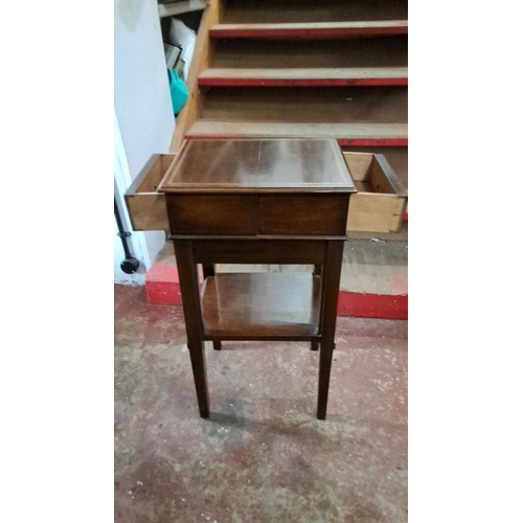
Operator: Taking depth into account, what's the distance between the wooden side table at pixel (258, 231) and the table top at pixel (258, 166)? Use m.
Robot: My estimate is 0.15 m.
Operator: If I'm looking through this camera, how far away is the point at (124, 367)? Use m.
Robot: I'd say 1.70 m.
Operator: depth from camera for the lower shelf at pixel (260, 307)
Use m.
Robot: 1.44 m.
